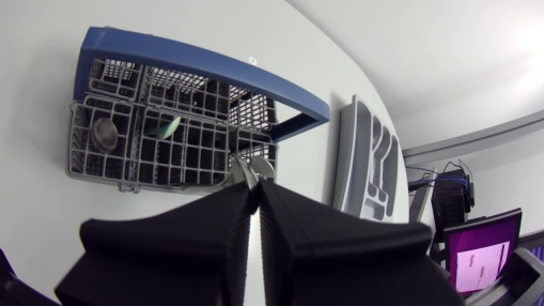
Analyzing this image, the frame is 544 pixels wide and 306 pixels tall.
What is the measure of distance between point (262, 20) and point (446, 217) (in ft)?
4.485

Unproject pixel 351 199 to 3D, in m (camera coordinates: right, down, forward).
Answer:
(0.194, 0.117, 0.568)

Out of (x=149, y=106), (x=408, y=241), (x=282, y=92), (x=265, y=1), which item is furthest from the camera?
(x=265, y=1)

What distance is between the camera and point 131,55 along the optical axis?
107mm

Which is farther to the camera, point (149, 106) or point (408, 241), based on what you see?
point (149, 106)

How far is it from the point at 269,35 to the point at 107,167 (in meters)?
0.447

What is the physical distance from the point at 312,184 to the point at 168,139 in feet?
1.157

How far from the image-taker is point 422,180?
1290 mm

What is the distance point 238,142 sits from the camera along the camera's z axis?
10.48 inches

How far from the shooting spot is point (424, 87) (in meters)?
0.810

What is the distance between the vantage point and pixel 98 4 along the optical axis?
25.8 centimetres

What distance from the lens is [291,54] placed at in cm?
53.2

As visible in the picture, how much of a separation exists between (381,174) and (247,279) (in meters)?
0.492

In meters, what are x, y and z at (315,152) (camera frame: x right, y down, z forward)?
(0.096, 0.000, 0.523)

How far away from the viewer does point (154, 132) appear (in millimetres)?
196

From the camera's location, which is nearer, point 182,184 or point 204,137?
point 182,184

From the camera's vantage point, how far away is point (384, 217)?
614 mm

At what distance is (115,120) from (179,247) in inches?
7.55

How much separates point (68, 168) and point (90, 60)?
9.6cm

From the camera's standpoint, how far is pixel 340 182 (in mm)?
523

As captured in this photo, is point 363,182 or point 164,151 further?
point 363,182

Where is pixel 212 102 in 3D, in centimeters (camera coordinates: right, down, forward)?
(-6.4, -5.4, 24.9)

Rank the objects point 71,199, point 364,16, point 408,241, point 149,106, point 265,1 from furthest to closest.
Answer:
point 364,16 > point 265,1 > point 71,199 > point 149,106 > point 408,241
